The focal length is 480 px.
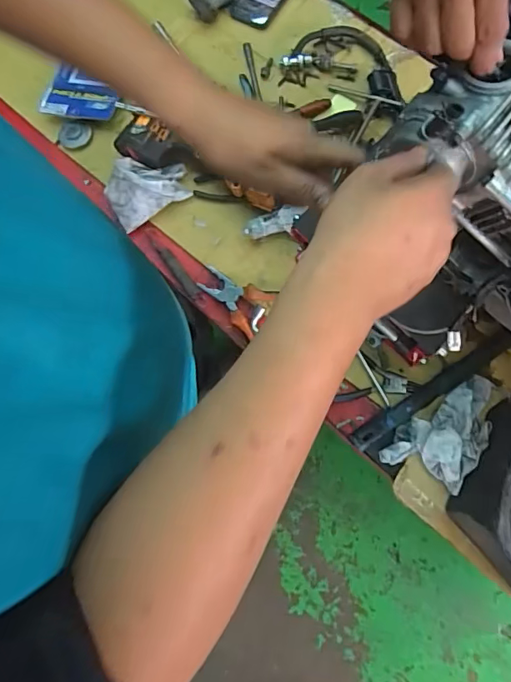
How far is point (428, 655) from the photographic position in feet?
4.207

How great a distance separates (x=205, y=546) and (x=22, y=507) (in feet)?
0.276

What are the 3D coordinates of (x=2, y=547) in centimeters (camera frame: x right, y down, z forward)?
(-10.0, 7.7, 23.8)

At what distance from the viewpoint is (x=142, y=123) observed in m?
0.707

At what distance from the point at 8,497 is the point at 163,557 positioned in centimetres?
7.6

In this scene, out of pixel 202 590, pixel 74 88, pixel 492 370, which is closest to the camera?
pixel 202 590

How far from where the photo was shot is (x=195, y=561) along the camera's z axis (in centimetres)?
26.2

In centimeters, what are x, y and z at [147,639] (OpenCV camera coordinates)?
(-4.3, 12.3, 25.6)

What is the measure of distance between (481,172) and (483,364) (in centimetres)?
38.4

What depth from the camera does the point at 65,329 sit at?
27.7 centimetres

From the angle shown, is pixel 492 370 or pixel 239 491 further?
pixel 492 370

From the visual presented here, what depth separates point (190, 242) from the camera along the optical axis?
2.487ft

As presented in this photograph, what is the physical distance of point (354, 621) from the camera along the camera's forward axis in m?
1.308

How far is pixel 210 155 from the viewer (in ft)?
1.118

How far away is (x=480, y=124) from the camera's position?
0.320m

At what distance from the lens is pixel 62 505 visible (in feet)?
0.896

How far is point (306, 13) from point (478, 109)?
0.636 meters

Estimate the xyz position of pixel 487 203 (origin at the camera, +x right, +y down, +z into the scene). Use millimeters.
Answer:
(207, -127, 381)

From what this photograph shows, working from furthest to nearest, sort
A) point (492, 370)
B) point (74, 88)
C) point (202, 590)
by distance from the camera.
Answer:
point (74, 88) → point (492, 370) → point (202, 590)

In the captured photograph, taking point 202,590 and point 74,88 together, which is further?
point 74,88

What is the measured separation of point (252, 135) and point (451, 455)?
1.554 feet

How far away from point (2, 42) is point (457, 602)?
144.8 centimetres
